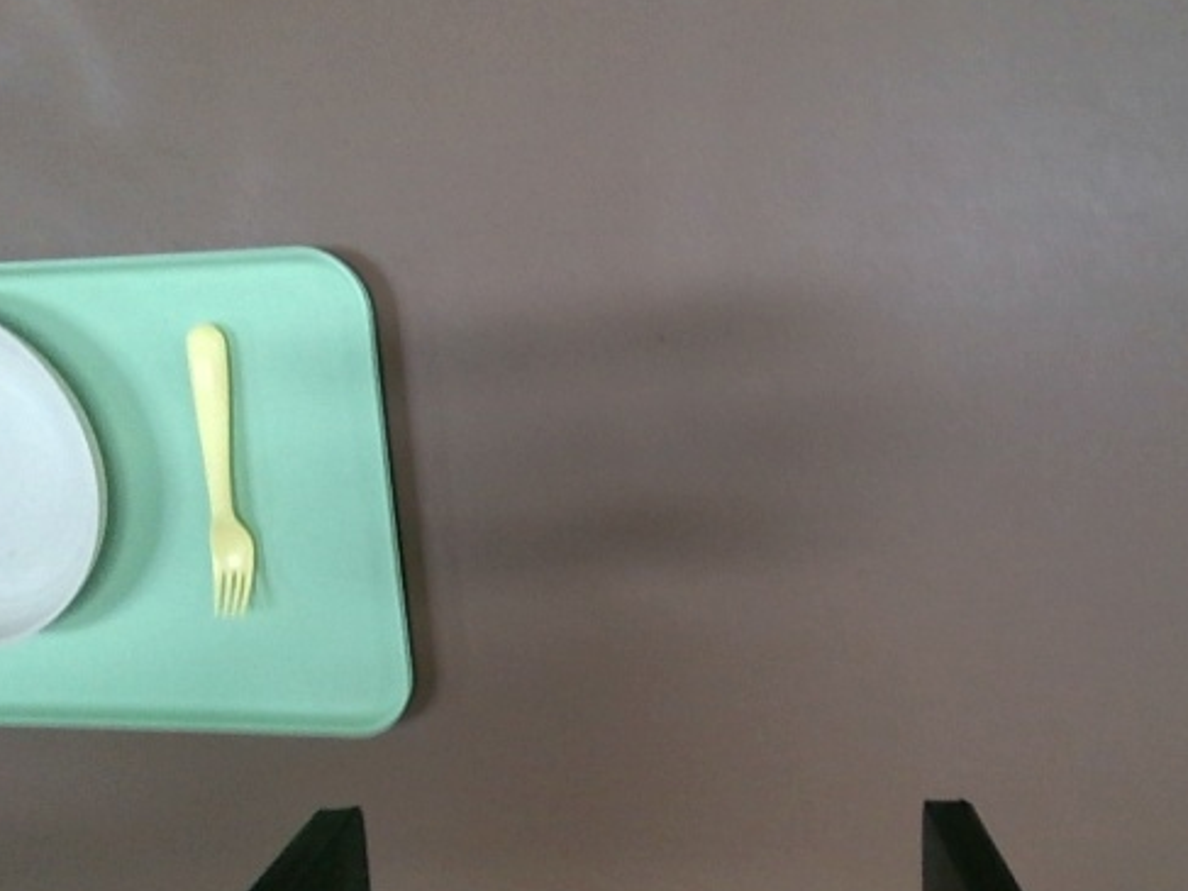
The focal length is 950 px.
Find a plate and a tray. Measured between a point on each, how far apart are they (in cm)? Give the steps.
Plate: at (10, 457), depth ~ 52.7 cm
Tray: at (135, 657), depth ~ 54.7 cm
Difference in the image plane ~ 13.0 cm
Depth difference = 54.7 - 52.7 = 2.0 cm
Distance = sqrt(difference in the image plane**2 + depth difference**2) = sqrt(13.0**2 + 2.0**2) = 13.2 cm
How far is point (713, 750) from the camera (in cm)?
51.1
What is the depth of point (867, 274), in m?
0.449
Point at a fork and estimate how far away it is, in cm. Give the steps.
Location: (232, 552)
Opposite edges: (208, 325), (238, 614)
Apparent size = sqrt((238 - 208)**2 + (614 - 325)**2) = 291 px
Actual size ~ 16.1 cm
Depth = focal length * actual size / apparent size = 950 * 16.1 / 291 = 52.6 cm
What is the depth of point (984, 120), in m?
0.427
